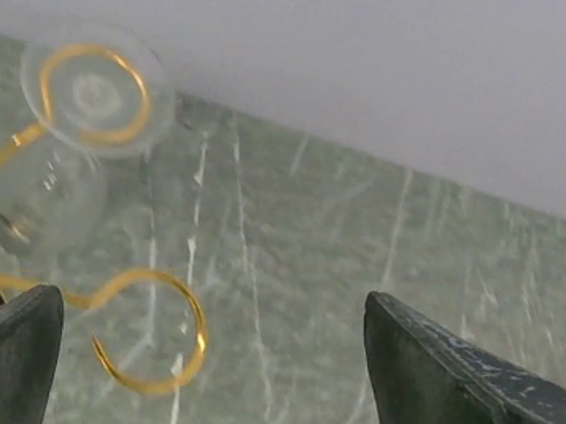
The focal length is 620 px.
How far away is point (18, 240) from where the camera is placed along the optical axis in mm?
519

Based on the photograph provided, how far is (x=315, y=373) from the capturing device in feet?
2.045

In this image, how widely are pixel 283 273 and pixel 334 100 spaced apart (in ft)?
0.620

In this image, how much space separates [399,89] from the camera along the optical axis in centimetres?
64.1

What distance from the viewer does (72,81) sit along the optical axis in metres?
0.270

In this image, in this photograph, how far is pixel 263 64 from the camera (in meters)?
0.612

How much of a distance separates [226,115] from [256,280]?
0.184 m

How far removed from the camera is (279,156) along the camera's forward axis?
0.693 metres

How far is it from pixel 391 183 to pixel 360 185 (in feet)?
0.158

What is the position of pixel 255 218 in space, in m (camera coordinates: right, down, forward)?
(-0.030, 0.007, 0.649)

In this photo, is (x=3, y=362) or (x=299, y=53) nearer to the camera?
(x=3, y=362)

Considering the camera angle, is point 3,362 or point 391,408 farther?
point 391,408

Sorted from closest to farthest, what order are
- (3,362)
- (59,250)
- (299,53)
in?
(3,362), (59,250), (299,53)

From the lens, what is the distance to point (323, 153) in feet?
2.380

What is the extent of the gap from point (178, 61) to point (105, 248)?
20.1 centimetres

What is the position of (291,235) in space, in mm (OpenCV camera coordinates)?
(8, 25, 665)

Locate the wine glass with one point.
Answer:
[67, 158]

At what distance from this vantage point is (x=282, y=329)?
621mm
